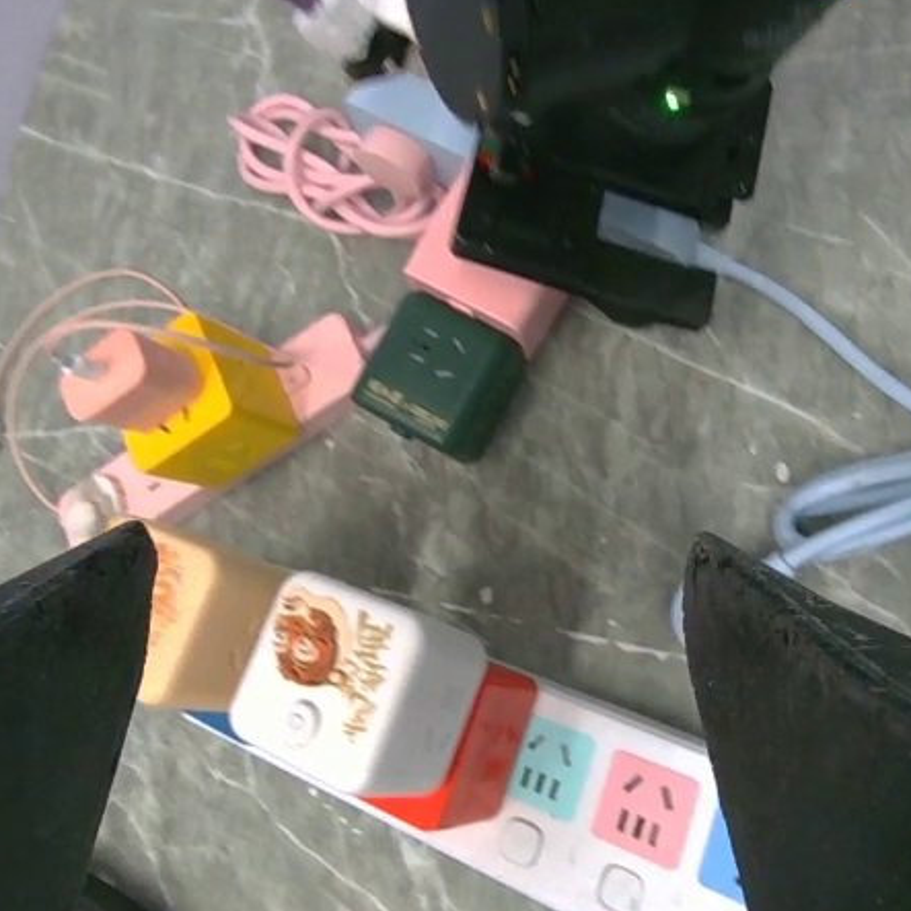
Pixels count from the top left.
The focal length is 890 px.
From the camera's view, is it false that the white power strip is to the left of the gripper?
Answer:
Yes
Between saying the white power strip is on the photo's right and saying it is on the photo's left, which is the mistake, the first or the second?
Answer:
The second
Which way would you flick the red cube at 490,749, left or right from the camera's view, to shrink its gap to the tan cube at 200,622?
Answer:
Left
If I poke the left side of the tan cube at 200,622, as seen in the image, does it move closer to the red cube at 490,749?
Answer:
Yes
